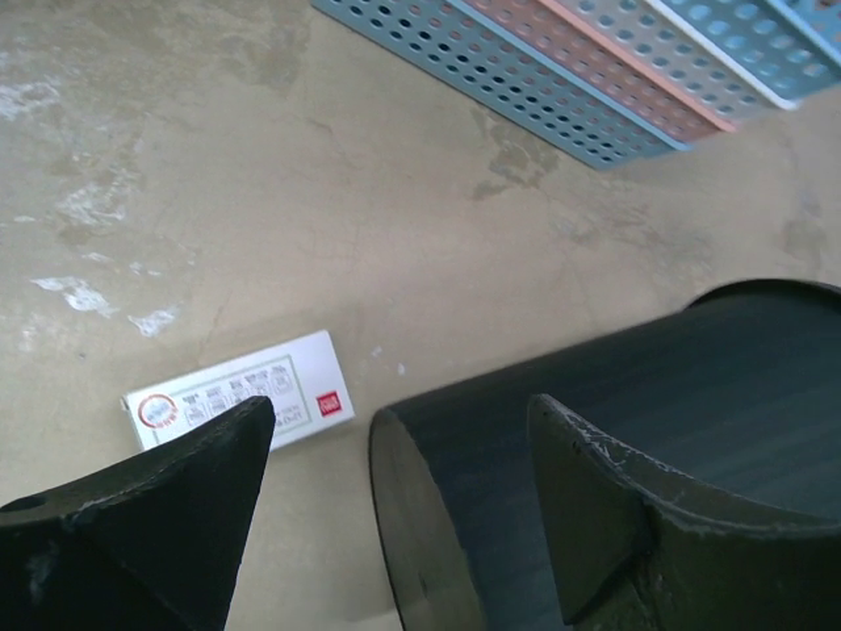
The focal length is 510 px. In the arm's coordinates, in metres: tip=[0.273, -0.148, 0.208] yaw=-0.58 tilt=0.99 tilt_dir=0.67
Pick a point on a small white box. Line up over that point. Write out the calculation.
Small white box: at (296, 373)
Spot straight below the gripper: (291, 384)
Offset right in the image ≈ 0.002 m
Offset up in the image ≈ 0.006 m
Image right, in the arm's axes = (cos(yaw), sin(yaw)) = (cos(-0.58), sin(-0.58)) = (0.836, -0.548)
Image up, in the arm's axes = (-sin(yaw), cos(yaw)) = (0.548, 0.836)
Move = offset right · image right + offset up · image up = 0.002 · (0.836, -0.548) + 0.006 · (0.548, 0.836) = (0.005, 0.004) m
Goal = tip + move = (0.273, -0.148) + (0.005, 0.004) = (0.278, -0.144) m
Distance to move = √(0.005² + 0.004²) = 0.006 m
Lined up before the move (within 0.02 m)? 0.006 < 0.02, so yes
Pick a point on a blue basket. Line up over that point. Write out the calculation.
Blue basket: at (436, 36)
Spot straight below the gripper: (291, 384)
Offset right in the image ≈ 0.083 m
Offset up in the image ≈ 0.223 m
Image right, in the arm's axes = (cos(yaw), sin(yaw)) = (cos(-0.58), sin(-0.58)) = (0.836, -0.548)
Image up, in the arm's axes = (-sin(yaw), cos(yaw)) = (0.548, 0.836)
Move = offset right · image right + offset up · image up = 0.083 · (0.836, -0.548) + 0.223 · (0.548, 0.836) = (0.192, 0.141) m
Goal = tip + move = (0.273, -0.148) + (0.192, 0.141) = (0.465, -0.007) m
Distance to move = √(0.192² + 0.141²) = 0.238 m
Lined up before the move (within 0.02 m)? 0.238 ≥ 0.02, so no
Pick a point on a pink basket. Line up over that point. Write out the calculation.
Pink basket: at (544, 25)
Spot straight below the gripper: (291, 384)
Offset right in the image ≈ 0.126 m
Offset up in the image ≈ 0.208 m
Image right, in the arm's axes = (cos(yaw), sin(yaw)) = (cos(-0.58), sin(-0.58)) = (0.836, -0.548)
Image up, in the arm's axes = (-sin(yaw), cos(yaw)) = (0.548, 0.836)
Move = offset right · image right + offset up · image up = 0.126 · (0.836, -0.548) + 0.208 · (0.548, 0.836) = (0.219, 0.105) m
Goal = tip + move = (0.273, -0.148) + (0.219, 0.105) = (0.492, -0.043) m
Distance to move = √(0.219² + 0.105²) = 0.243 m
Lined up before the move (within 0.02 m)? 0.243 ≥ 0.02, so no
